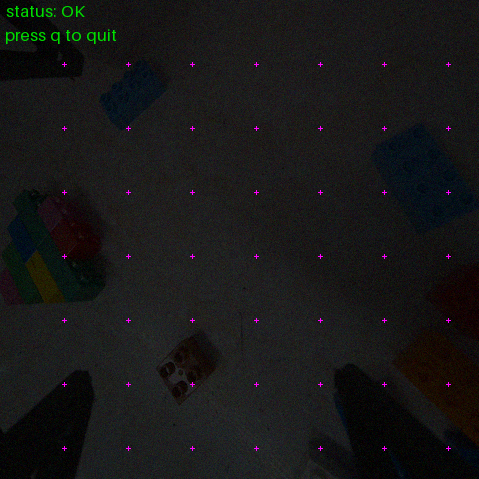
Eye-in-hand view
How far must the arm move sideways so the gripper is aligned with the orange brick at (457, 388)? From here, 13.8 cm to the right.
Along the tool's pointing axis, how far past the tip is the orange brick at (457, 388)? About 4.0 cm along the axis.
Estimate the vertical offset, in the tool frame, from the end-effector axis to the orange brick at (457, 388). Nudge it 5.6 cm down.
